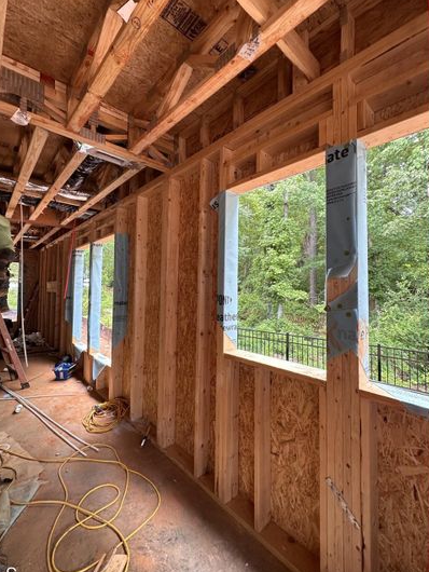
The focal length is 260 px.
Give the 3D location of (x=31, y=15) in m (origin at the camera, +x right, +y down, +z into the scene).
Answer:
(-1.11, -1.64, 1.53)

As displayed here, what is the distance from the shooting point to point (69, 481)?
7.44ft

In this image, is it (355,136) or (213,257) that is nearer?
(355,136)

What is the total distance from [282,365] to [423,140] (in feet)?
35.2

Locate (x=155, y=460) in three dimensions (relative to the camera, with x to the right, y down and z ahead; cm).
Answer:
(-57, 169, 258)

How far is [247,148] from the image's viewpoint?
6.50 ft

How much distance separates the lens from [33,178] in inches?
147

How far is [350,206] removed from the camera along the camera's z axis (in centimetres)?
138

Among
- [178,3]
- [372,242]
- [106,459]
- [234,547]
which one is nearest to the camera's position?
[178,3]

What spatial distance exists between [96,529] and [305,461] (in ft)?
4.95

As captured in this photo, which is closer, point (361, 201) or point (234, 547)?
point (361, 201)

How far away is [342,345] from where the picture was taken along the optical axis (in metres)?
1.40

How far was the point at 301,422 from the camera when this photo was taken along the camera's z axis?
5.55 ft

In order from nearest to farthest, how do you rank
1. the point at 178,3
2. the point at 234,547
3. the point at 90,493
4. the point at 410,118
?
the point at 410,118 < the point at 178,3 < the point at 234,547 < the point at 90,493

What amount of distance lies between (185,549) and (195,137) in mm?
3328

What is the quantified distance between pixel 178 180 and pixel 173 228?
1.67ft

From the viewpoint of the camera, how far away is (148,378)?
3.18 meters

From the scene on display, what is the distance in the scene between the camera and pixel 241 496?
6.84 ft

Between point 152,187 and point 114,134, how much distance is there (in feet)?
2.31

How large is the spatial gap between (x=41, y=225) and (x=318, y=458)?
5929 millimetres

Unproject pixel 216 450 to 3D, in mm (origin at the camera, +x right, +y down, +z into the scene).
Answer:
(11, 1316, 2127)

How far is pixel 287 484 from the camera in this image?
177 centimetres

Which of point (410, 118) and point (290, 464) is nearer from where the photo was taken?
point (410, 118)
